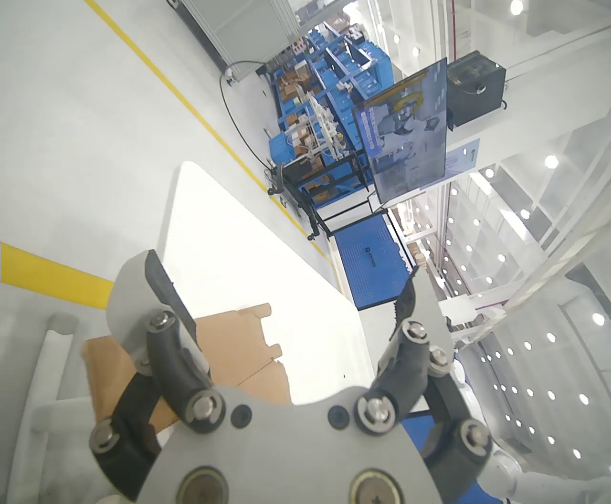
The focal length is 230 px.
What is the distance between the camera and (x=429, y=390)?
0.078 metres

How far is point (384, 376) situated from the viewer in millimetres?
70

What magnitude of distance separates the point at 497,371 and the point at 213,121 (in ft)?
29.846

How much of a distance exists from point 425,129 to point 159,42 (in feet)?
7.735

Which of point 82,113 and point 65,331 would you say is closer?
point 65,331

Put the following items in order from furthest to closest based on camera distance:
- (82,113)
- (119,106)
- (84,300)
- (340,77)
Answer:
(340,77) > (119,106) > (82,113) > (84,300)

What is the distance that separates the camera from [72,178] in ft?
2.401

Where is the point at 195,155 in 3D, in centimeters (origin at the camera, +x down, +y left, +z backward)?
(-65.4, 62.1, -145.8)

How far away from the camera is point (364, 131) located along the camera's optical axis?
2122mm

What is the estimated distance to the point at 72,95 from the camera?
81.8 cm

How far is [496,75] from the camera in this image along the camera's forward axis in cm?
235.2

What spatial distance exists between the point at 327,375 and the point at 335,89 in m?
4.589

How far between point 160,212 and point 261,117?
2.956m

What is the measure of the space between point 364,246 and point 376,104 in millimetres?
2444

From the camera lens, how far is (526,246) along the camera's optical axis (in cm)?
445.5

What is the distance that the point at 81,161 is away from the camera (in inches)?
30.71

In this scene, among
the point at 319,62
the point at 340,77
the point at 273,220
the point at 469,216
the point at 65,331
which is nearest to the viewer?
the point at 65,331

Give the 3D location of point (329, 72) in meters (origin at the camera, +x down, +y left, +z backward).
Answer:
(-3.507, -0.712, -4.224)

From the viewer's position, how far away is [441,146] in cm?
231.9

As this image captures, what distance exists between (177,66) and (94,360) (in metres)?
2.280

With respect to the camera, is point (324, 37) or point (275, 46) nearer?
point (275, 46)

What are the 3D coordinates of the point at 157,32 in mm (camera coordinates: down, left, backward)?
(-1692, 1015, -1581)

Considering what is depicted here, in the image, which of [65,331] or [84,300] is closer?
[65,331]
